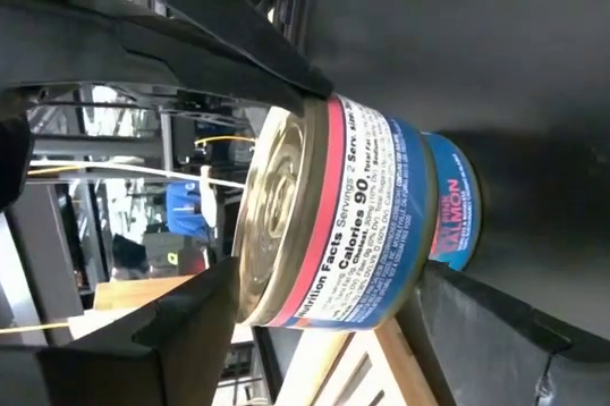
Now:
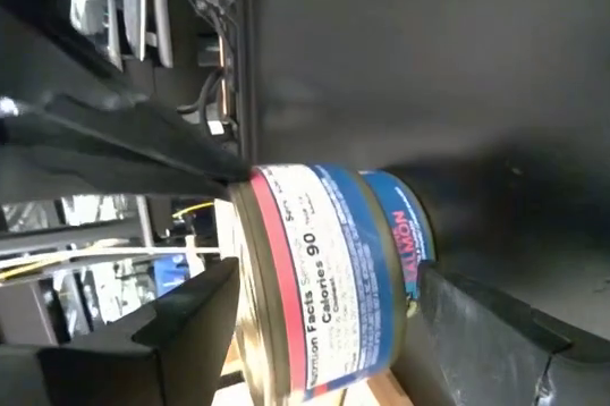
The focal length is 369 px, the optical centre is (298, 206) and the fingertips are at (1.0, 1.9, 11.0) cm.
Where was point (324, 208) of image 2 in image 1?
[387, 162]
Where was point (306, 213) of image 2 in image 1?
[369, 160]
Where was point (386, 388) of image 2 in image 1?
[393, 343]
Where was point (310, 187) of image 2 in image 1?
[380, 136]
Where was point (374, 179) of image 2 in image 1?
[434, 142]
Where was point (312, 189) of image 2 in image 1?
[381, 139]
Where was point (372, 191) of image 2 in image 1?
[431, 154]
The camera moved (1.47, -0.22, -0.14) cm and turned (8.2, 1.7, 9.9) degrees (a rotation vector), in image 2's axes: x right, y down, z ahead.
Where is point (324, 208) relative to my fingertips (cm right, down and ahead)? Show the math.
Match in image 1: (387, 162)
Lens distortion: small
With the camera's turn undone = (387, 162) rotated by (-8.2, -1.7, -9.9) degrees = (371, 201)
Parallax in x = 371 - 324 = 47 px
Pixels from centre = 371 - 298 = 73 px
Depth = (focal length * move right - pixels from centre * move ahead) / parallax = (369 * 1.47 - 73 * (-0.14)) / 47 = (542.43 - (-10.22)) / 47 = 552.65 / 47 = 11.8 cm
Right of the camera = (x - centre x) * depth / focal length = (324 - 298) * 11.8 / 369 = 0.8 cm
Down from the camera = (y - centre y) * depth / focal length = (208 - 206) * 11.8 / 369 = 0.1 cm
Offset = (right, down, depth) - fingertips = (0.8, 0.1, 11.8) - (1.0, 1.9, 11.0) = (-0.2, -1.8, 0.8) cm
If I closed now, would that point be between the fingertips? maybe
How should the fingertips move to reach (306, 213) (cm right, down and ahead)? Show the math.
Match in image 1: (369, 160)
Lens distortion: small
With the camera's turn undone = (369, 160) rotated by (-8.2, -1.7, -9.9) degrees = (353, 202)
Parallax in x = 353 - 306 = 47 px
Pixels from centre = 353 - 298 = 55 px
Depth = (focal length * move right - pixels from centre * move ahead) / parallax = (369 * 1.47 - 55 * (-0.14)) / 47 = (542.43 - (-7.7)) / 47 = 550.13 / 47 = 11.7 cm
Right of the camera = (x - centre x) * depth / focal length = (306 - 298) * 11.7 / 369 = 0.3 cm
Down from the camera = (y - centre y) * depth / focal length = (213 - 206) * 11.7 / 369 = 0.2 cm
Offset = (right, down, depth) - fingertips = (0.3, 0.2, 11.7) - (1.0, 1.9, 11.0) = (-0.7, -1.7, 0.7) cm
If I closed now, would that point be between the fingertips? maybe
